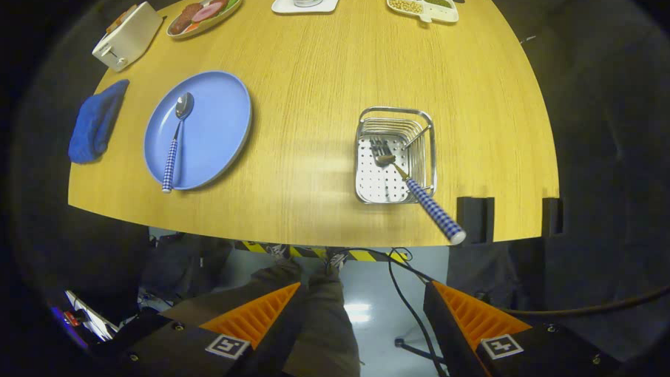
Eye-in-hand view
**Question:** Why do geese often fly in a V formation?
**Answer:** Flying in a V lets each bird save energy by using the lift from the air stirred up by the bird ahead.

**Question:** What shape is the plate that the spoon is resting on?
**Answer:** It is round.

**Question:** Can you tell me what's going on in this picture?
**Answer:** A robot or hand-held gripper's camera looks down on a wooden table set with a blue plate and spoon, a metal basket holding a fork, a toaster, a blue cloth and some food.

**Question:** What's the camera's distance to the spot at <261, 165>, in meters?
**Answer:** 0.324 m

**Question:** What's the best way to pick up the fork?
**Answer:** By its checkered handle, tines pointing away.

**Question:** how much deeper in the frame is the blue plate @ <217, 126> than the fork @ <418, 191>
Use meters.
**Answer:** 0.131 m

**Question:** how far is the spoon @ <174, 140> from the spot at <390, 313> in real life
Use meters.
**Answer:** 1.190 m

